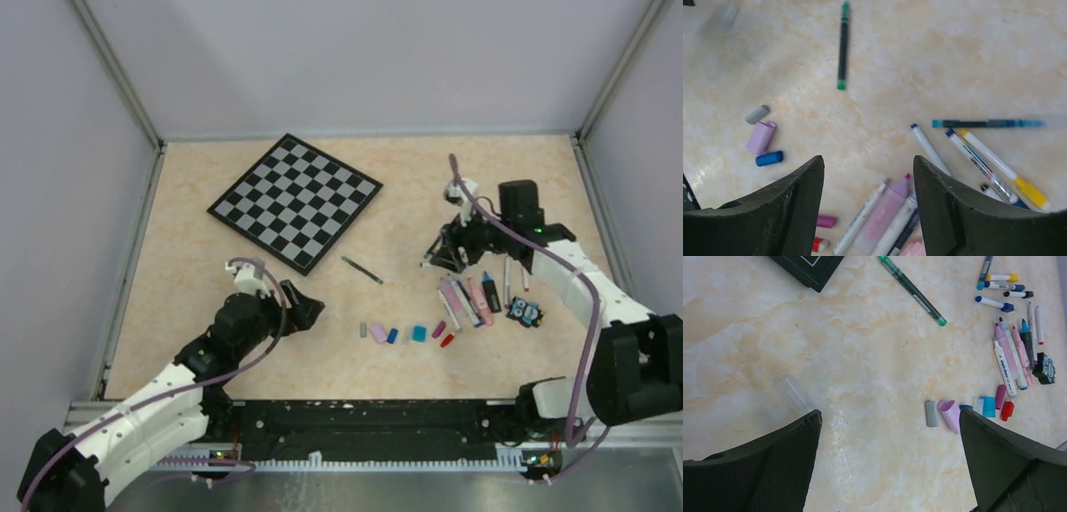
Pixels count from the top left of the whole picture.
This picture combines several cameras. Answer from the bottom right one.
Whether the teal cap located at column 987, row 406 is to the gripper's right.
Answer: Yep.
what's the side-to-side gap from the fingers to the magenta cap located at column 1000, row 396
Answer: 17.4cm right or so.
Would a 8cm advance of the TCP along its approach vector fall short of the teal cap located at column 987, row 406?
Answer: Yep.
